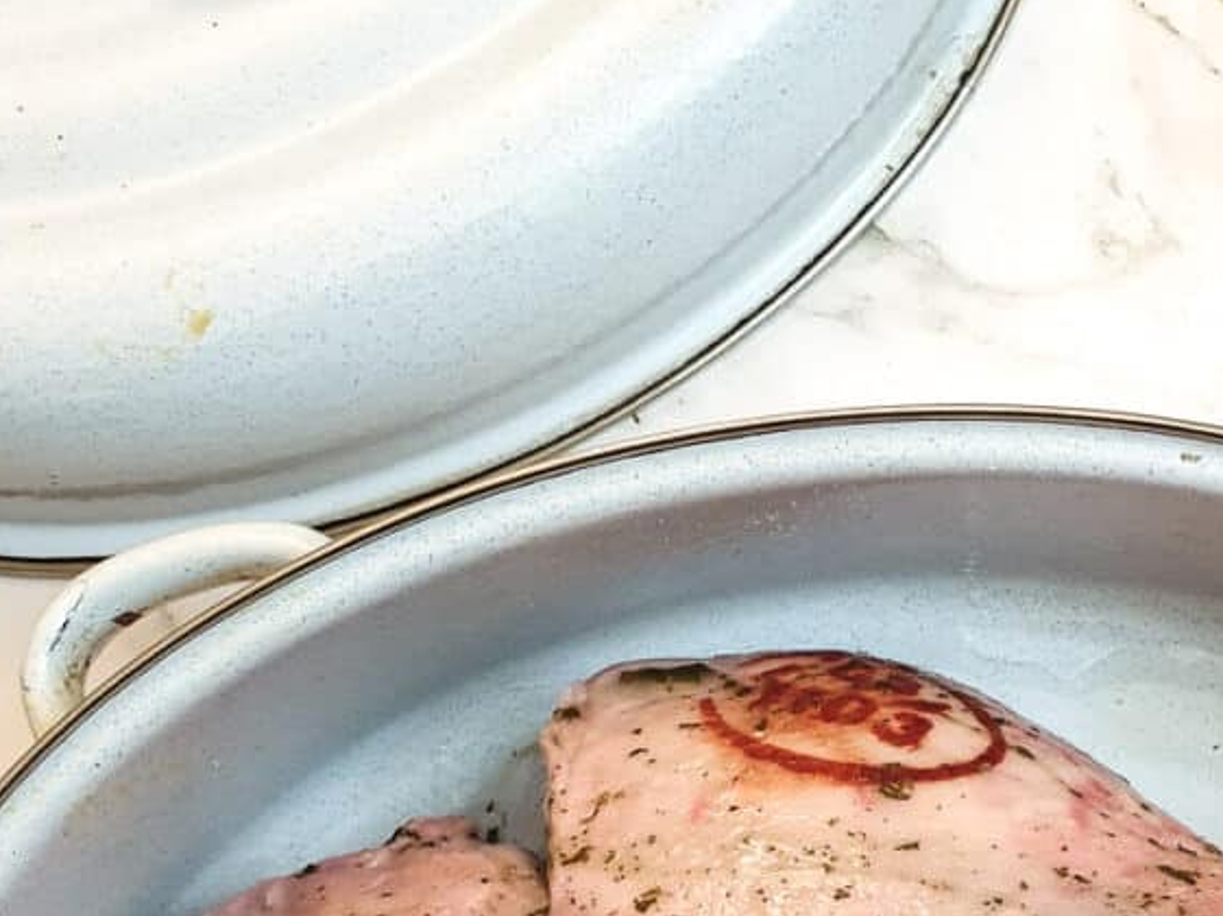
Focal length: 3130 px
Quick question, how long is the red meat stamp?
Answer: 6 cm
